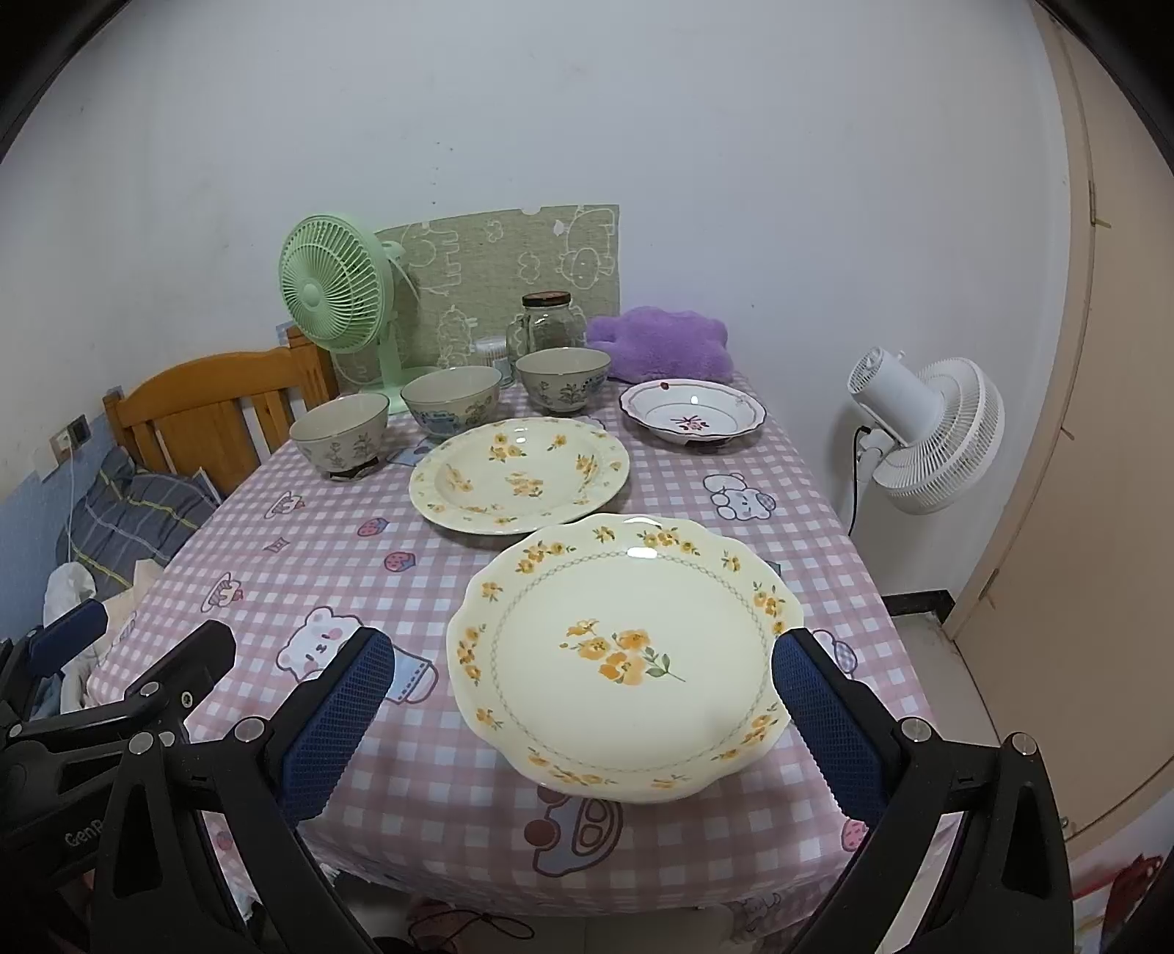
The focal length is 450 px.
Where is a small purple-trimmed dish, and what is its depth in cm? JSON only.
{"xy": [689, 412], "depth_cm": 56.9}
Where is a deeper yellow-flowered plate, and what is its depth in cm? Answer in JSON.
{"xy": [521, 474], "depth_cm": 45.8}
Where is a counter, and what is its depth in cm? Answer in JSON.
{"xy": [820, 528], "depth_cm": 37.2}
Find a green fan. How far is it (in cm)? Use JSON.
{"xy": [337, 301], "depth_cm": 49.3}
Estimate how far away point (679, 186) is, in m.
0.579
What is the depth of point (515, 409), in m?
0.612
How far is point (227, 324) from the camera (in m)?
0.702
